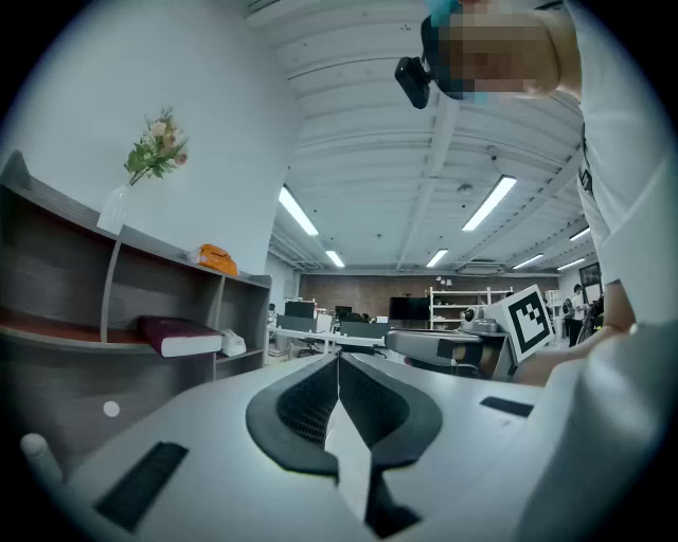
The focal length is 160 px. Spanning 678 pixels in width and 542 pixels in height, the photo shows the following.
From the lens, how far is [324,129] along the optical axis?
1.375 m

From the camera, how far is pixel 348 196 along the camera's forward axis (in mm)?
2447

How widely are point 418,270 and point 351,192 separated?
362.1 cm

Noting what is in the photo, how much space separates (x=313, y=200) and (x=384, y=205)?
122.6cm

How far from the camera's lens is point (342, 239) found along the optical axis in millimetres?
3973

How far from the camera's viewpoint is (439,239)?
134.33 inches

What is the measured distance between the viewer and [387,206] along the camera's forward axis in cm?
262.5

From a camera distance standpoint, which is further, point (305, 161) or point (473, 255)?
point (473, 255)

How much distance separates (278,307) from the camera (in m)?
4.826

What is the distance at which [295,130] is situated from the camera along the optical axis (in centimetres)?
106.3

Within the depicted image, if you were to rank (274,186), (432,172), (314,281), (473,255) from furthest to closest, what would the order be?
(314,281) > (473,255) > (432,172) > (274,186)

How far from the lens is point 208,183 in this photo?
18.49 inches

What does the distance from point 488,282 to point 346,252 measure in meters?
5.057

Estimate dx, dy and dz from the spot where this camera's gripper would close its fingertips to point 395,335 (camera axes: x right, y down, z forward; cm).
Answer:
(5.9, 2.2, 6.8)

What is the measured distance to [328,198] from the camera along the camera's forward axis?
8.254 ft

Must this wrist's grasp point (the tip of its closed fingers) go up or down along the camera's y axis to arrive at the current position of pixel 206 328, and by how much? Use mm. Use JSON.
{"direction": "down", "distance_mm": 96}

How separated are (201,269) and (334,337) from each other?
7.783ft

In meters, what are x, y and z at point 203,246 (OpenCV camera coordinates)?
(-0.441, -0.086, 0.426)

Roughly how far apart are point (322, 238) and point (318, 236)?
20.0 cm

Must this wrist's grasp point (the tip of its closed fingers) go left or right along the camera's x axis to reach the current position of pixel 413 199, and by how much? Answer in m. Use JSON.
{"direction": "right", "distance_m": 1.203}

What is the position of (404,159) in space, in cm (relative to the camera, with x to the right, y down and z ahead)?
(80.0, -140.4, 166.0)

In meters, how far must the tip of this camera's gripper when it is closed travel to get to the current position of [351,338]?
2.505

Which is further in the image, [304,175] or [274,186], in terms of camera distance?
[304,175]

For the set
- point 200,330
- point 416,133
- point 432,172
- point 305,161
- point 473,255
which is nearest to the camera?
point 200,330

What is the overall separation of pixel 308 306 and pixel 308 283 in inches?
100.51

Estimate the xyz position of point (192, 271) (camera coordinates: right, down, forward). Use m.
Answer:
(-0.472, -0.003, 0.406)

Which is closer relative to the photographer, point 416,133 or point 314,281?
point 416,133
